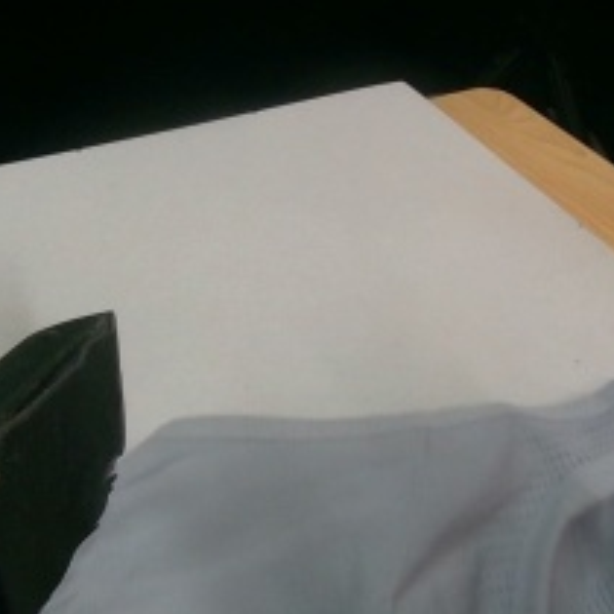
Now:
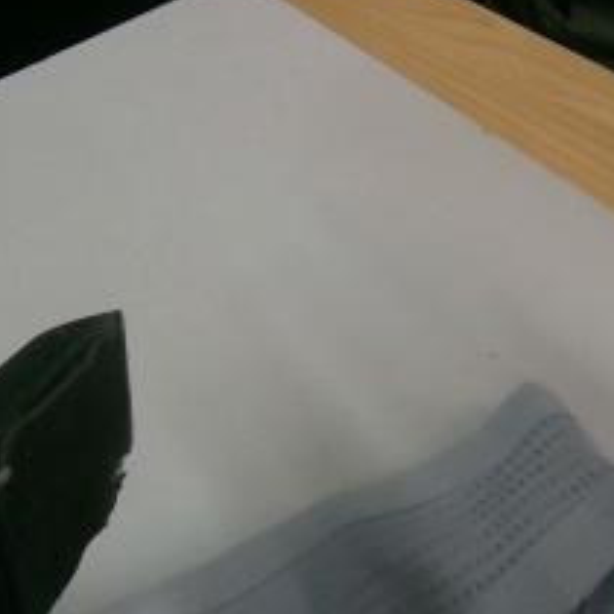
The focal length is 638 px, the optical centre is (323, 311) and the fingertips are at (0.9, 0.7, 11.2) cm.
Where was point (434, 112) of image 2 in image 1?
[544, 205]
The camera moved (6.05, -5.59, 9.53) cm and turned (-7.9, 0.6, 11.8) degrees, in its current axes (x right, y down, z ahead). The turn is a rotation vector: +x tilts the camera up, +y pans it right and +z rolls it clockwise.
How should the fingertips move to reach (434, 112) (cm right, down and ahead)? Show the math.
In image 1: (544, 205)
Lens distortion: small
With the camera's turn undone = (544, 205) rotated by (7.9, -0.6, -11.8) degrees = (508, 68)
Disparity in x = 508 - 434 = 74 px
Pixels from centre = 508 - 323 = 185 px
Depth = (focal length * move right - pixels from centre * move ahead) / disparity = (638 * 6.05 - 185 * 9.53) / 74 = (3859.9 - 1763.05) / 74 = 2096.85 / 74 = 28.3 cm
Right of the camera = (x - centre x) * depth / focal length = (434 - 323) * 28.3 / 638 = 4.9 cm
Down from the camera = (y - centre y) * depth / focal length = (112 - 311) * 28.3 / 638 = -8.8 cm
Offset = (right, down, depth) - fingertips = (4.9, -8.8, 28.3) - (0.9, 0.7, 11.2) = (4.0, -9.5, 17.1) cm
Would the fingertips close on that exact spot? no
